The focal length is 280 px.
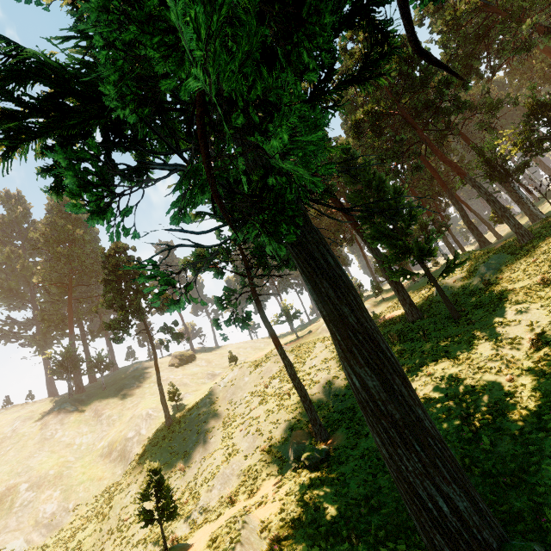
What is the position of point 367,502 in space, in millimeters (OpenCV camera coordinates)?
(3638, 9000, 10930)

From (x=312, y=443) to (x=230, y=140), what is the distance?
1861cm

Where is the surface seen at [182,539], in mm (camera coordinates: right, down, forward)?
(-5441, 15370, 16047)

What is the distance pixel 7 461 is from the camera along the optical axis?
113 feet

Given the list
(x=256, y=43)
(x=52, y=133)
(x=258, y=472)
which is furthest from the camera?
(x=258, y=472)

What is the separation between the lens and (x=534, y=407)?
10484 millimetres

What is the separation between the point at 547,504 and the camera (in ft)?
25.5

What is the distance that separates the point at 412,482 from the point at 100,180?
31.5 ft

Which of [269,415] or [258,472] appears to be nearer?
[258,472]

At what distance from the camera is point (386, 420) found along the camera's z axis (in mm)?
7617

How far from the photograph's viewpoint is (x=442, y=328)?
742 inches

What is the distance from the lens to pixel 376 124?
29641mm

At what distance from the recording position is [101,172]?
3.52 metres

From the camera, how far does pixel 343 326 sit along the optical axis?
8422mm

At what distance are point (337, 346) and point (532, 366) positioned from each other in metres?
9.99

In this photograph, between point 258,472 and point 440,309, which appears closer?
point 258,472

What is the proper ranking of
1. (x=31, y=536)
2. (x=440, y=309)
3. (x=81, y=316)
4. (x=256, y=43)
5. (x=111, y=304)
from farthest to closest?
(x=81, y=316)
(x=111, y=304)
(x=31, y=536)
(x=440, y=309)
(x=256, y=43)

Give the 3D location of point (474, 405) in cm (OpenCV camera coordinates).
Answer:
(878, 571, 1214)

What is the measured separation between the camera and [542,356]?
12.0 m

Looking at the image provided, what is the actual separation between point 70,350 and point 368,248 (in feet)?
182

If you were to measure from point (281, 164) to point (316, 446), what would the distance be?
17878 millimetres

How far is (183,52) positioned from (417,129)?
31.0 metres

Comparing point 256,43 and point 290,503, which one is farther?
point 290,503
